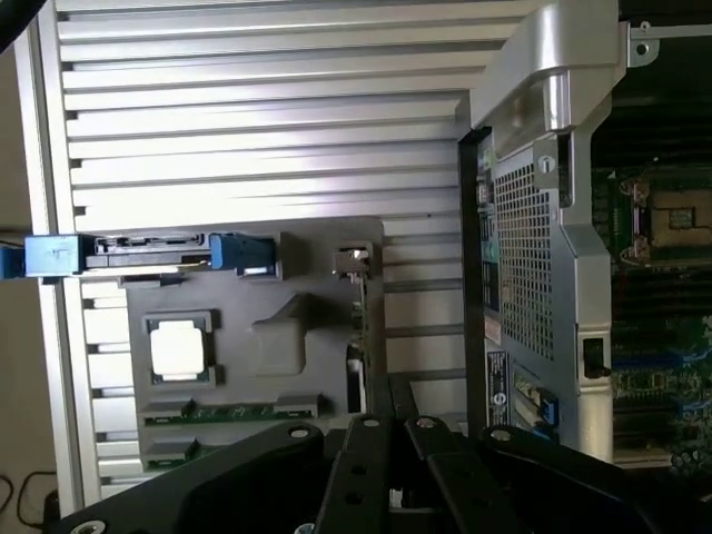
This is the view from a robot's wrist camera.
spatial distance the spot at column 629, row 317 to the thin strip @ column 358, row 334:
232 millimetres
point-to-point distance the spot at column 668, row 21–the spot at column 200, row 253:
247 millimetres
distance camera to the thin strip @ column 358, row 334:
299 millimetres
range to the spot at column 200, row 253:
218 millimetres
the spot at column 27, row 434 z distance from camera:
1342 millimetres
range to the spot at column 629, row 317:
359 millimetres
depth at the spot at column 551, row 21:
202 millimetres
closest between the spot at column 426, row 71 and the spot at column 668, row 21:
The spot at column 668, row 21
